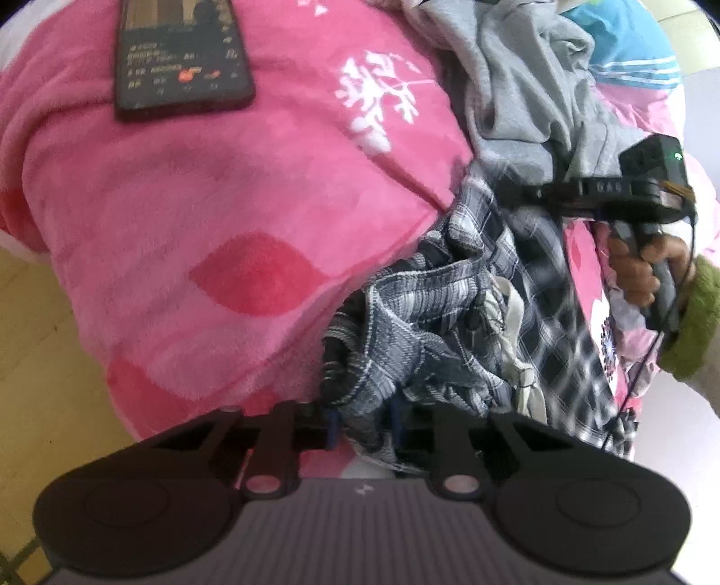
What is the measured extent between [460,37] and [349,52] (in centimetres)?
14.1

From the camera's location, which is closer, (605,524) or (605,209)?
(605,524)

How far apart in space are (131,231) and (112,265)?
16mm

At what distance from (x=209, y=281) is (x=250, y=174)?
0.184 feet

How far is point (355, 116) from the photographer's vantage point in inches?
7.49

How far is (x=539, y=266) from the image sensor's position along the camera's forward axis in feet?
0.913

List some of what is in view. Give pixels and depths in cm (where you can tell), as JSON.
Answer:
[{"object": "grey garment", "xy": [531, 99], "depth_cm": 27.8}, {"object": "white drawstring", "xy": [509, 324]}, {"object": "crumpled black-and-white plaid garment", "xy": [450, 324]}, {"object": "phone", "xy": [180, 54], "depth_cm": 12.1}, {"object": "pink blanket", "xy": [225, 203], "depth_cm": 13.8}]

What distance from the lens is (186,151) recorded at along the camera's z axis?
128mm

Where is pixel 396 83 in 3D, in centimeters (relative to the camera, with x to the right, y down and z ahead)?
(2.7, -18.3, 23.0)

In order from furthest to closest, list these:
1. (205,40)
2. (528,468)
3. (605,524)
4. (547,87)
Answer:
(547,87) > (205,40) > (528,468) > (605,524)

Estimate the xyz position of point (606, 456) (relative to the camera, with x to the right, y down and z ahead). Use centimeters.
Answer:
(5.7, 3.5, 5.8)

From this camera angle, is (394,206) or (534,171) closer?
(394,206)

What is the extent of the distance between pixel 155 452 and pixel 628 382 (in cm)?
95.2

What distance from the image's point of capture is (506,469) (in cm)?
6.7

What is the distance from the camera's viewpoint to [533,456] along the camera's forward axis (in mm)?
64

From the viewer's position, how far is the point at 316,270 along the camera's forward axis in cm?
16.3

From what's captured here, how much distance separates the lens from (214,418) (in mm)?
83

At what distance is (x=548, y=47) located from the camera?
293 millimetres
